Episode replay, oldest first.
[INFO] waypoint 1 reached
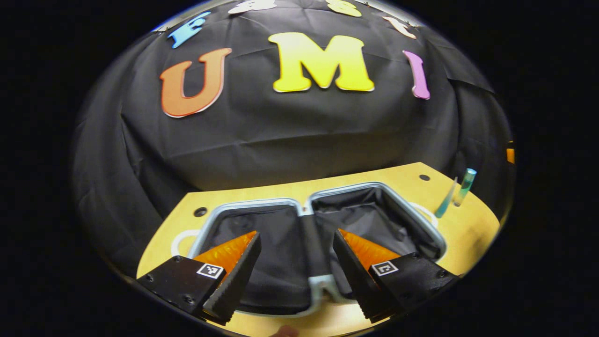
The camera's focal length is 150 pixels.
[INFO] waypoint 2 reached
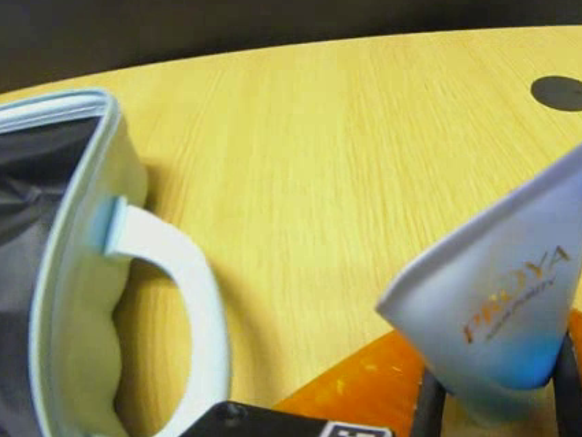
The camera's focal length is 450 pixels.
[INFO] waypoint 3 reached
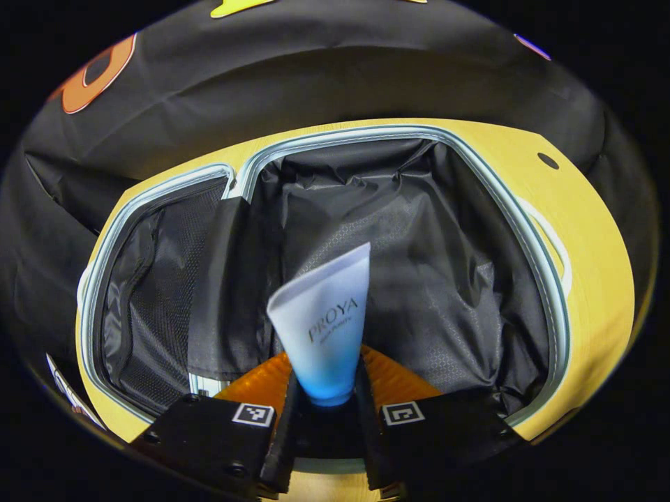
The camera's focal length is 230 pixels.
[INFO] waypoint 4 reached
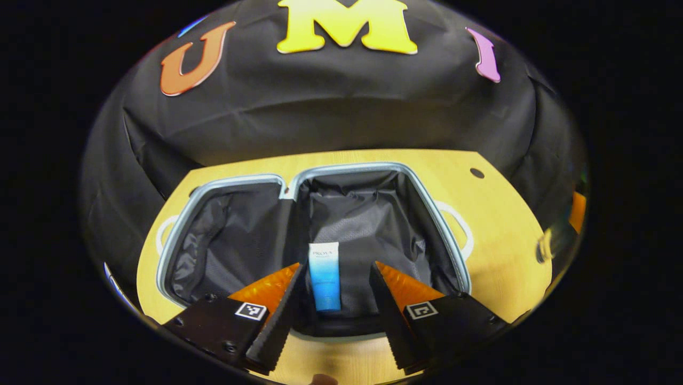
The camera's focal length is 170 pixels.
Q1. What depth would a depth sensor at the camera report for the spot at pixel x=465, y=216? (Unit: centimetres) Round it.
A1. 30 cm.

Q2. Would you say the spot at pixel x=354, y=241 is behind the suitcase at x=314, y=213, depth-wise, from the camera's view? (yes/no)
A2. No.

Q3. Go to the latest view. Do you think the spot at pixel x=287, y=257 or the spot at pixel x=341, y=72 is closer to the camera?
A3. The spot at pixel x=287, y=257.

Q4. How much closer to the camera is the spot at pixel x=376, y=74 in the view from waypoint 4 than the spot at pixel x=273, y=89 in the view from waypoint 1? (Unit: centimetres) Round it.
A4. 8 cm.

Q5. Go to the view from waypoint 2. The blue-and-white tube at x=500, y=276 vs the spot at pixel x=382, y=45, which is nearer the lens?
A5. The blue-and-white tube at x=500, y=276.

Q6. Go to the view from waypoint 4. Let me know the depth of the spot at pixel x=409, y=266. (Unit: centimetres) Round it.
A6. 21 cm.

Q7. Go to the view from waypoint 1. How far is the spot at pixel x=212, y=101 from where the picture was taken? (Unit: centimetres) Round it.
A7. 37 cm.

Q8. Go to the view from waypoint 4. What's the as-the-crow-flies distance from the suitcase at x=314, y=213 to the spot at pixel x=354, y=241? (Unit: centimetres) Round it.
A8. 9 cm.

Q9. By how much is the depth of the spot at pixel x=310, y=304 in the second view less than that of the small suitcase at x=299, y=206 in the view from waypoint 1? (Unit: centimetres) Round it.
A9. 9 cm.

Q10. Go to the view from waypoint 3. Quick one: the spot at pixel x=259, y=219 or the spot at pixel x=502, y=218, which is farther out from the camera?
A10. The spot at pixel x=259, y=219.

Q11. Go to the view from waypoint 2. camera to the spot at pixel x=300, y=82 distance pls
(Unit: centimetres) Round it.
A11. 35 cm.

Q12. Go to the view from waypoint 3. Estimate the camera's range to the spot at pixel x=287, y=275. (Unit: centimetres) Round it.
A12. 19 cm.

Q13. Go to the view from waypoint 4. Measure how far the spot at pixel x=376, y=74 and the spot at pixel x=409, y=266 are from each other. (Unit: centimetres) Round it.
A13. 45 cm.

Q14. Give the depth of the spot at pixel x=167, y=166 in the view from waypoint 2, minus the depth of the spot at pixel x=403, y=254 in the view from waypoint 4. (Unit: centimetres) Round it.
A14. 8 cm.

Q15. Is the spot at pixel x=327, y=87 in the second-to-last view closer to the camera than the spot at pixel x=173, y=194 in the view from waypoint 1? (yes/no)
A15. Yes.

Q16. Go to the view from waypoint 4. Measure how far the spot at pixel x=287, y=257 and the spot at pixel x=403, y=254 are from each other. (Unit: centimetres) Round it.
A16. 17 cm.

